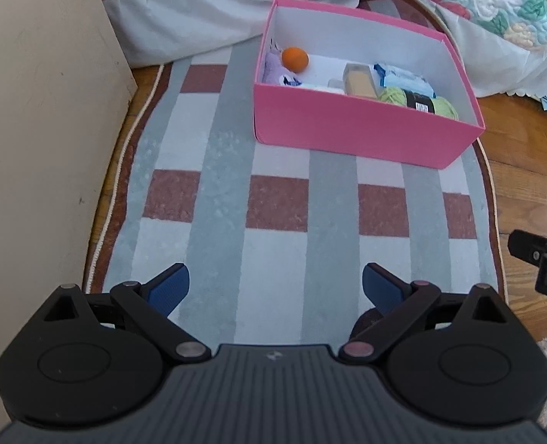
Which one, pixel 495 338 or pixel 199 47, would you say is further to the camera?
pixel 199 47

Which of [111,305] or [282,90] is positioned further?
[282,90]

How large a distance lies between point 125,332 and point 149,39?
1.563 ft

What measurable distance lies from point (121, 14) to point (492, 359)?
1.751ft

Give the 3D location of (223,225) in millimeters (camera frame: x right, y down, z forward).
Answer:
(-59, 5, 336)

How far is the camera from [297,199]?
1.149 ft

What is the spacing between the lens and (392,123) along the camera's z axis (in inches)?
11.62

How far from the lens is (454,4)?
11.55 inches

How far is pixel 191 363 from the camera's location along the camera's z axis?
0.195 ft

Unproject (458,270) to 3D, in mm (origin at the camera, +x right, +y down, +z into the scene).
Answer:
(251, 70, 328)

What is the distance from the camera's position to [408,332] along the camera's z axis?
7.0 centimetres

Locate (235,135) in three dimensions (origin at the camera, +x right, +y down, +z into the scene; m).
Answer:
(-0.051, -0.117, 0.376)

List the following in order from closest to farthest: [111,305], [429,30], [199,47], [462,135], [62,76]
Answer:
1. [111,305]
2. [62,76]
3. [462,135]
4. [429,30]
5. [199,47]

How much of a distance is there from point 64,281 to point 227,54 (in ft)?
1.416

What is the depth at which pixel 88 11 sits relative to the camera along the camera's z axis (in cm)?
22.0

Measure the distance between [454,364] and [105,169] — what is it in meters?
0.419

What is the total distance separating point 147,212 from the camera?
0.337 meters

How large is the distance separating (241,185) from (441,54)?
39.1cm

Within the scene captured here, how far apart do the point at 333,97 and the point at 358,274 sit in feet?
0.659

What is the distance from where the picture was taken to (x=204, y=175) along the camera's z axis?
14.00 inches

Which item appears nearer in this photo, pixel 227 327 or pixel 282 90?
pixel 282 90

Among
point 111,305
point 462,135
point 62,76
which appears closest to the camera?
point 111,305

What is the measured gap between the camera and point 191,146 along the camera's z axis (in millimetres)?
369
